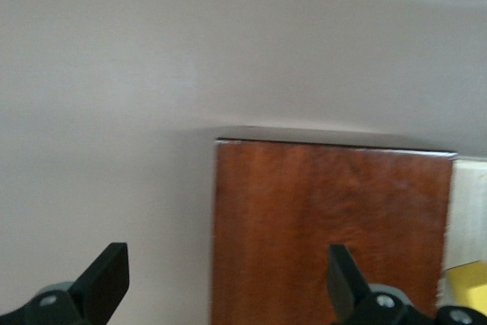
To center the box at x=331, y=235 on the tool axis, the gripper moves 10cm right and 7cm down.
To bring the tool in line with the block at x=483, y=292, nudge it right.
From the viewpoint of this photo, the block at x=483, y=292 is 42cm away.
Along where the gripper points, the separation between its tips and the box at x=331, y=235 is 21cm.
